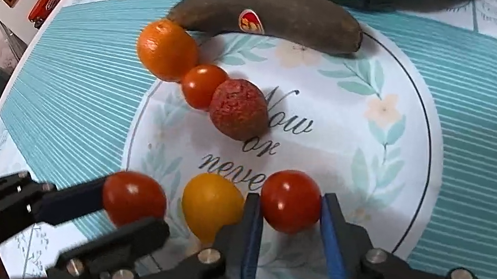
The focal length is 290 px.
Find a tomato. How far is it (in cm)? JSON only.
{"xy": [290, 196], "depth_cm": 11.1}
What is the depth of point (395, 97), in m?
0.15
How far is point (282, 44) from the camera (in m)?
0.19
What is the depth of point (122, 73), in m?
0.22
